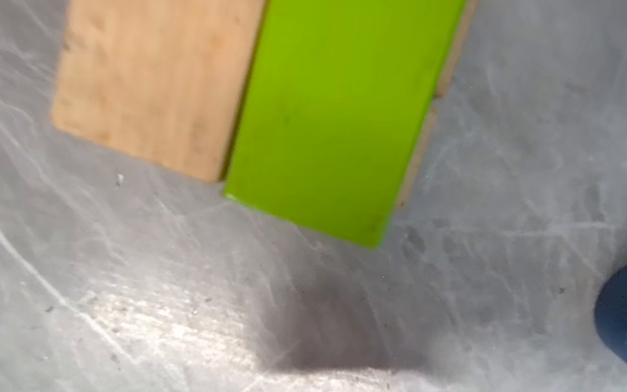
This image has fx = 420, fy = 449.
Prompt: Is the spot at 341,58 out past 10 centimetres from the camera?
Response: No.

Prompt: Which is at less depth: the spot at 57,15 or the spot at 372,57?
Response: The spot at 372,57.

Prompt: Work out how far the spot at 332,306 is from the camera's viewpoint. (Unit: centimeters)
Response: 12.2 centimetres.

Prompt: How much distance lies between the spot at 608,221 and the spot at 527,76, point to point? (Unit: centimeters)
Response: 4.6 centimetres.

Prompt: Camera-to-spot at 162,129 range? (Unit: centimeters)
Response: 7.3 centimetres.

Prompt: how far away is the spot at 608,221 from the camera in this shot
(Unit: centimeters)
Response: 11.4 centimetres.

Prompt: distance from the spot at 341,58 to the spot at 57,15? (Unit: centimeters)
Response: 8.5 centimetres.

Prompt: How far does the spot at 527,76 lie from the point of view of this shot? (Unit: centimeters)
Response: 11.0 centimetres.

